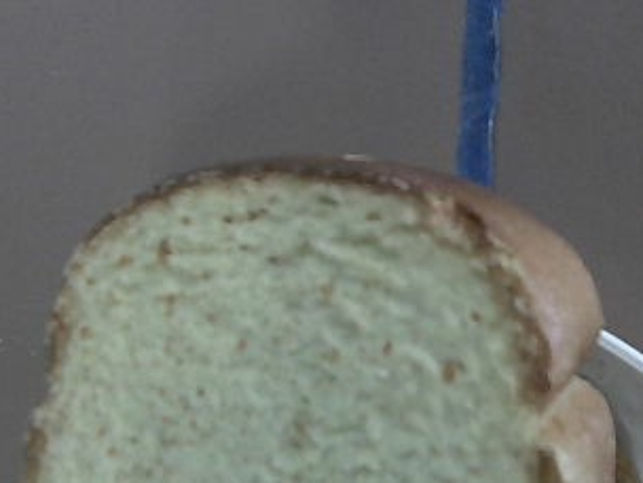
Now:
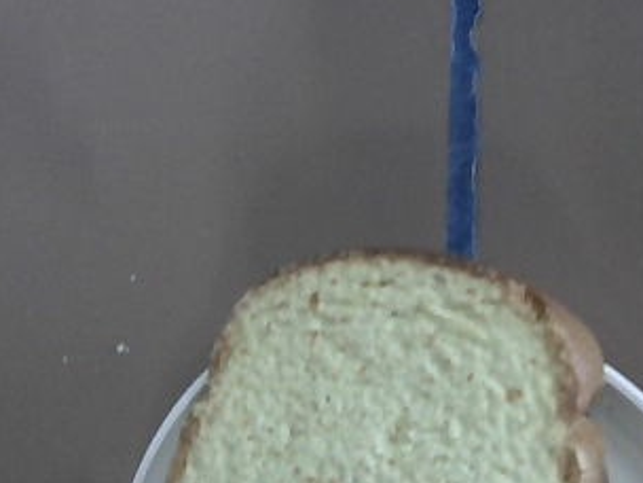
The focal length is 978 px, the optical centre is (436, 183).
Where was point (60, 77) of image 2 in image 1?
[8, 15]
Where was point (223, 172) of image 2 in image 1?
[191, 127]
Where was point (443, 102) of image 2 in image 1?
[456, 45]
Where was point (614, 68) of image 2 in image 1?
out of view
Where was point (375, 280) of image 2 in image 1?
moved
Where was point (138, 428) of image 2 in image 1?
hidden
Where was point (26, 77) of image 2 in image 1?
out of view
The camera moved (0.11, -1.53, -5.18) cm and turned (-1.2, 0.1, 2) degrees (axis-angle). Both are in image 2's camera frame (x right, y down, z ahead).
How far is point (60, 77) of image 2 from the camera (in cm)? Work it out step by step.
Match in image 1: (8, 15)
Lens distortion: small
Without the rotation = (8, 15) rotated by (1.2, -0.1, -2) degrees = (-2, 9)
Parallax in y = 9 − 77 = -68 px
Pixels from centre = 9 − 183 = -174 px
Depth = (focal length × move down − pixels from centre × move ahead) / parallax = (978 × (-1.53) − (-174) × (-5.18)) / (-68) = (-1496.34 − 901.32) / (-68) = -2397.66 / (-68) = 35.3 cm
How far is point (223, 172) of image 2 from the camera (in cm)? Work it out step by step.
Match in image 1: (191, 127)
Lens distortion: small
Without the rotation = (191, 127) rotated by (1.2, -0.1, -2) degrees = (187, 115)
Parallax in y = 115 − 172 = -57 px
Pixels from centre = 115 − 183 = -68 px
Depth = (focal length × move down − pixels from centre × move ahead) / parallax = (978 × (-1.53) − (-68) × (-5.18)) / (-57) = (-1496.34 − 352.24) / (-57) = -1848.58 / (-57) = 32.4 cm
